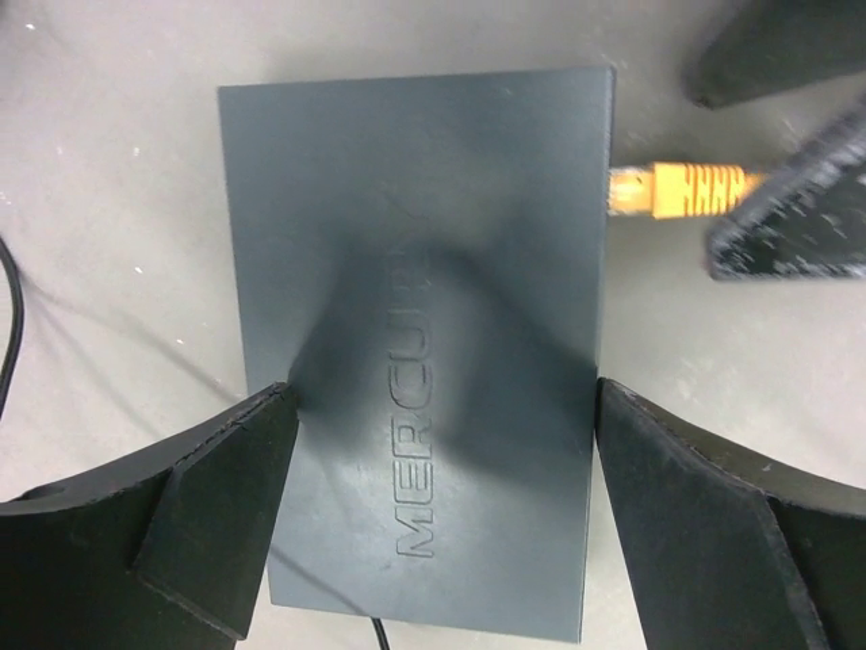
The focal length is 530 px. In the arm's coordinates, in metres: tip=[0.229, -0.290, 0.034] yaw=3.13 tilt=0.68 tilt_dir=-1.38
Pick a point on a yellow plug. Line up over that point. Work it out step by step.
Yellow plug: at (666, 190)
Where the gripper would land: (443, 393)
Error right in the image ≈ 0.056 m
Error up in the image ≈ 0.056 m
Image right, in the arm's axes = (cos(yaw), sin(yaw)) = (cos(3.13), sin(3.13)) = (-1.000, 0.012)
Image up, in the arm's axes = (-sin(yaw), cos(yaw)) = (-0.012, -1.000)
Move = error right × image right + error up × image up = 0.056 × (-1.000, 0.012) + 0.056 × (-0.012, -1.000) = (-0.057, -0.055) m
Goal = tip + move = (0.229, -0.290) + (-0.057, -0.055) = (0.172, -0.345) m
Length of the move = √((-0.057)² + (-0.055)²) = 0.079 m
Lined up to begin with (within 0.02 m)? 0.079 ≥ 0.02, so no
